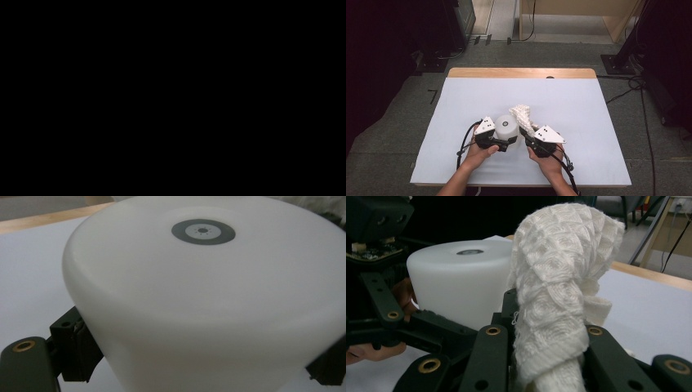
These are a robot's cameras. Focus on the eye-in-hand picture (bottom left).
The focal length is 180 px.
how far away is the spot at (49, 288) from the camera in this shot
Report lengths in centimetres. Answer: 21.5 cm
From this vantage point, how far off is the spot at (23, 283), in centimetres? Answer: 21.4 cm
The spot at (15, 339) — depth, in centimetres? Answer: 16.5 cm
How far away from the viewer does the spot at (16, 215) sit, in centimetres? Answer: 130.6 cm
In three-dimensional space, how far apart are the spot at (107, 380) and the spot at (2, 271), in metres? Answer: 0.202 m
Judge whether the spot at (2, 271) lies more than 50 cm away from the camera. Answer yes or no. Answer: no
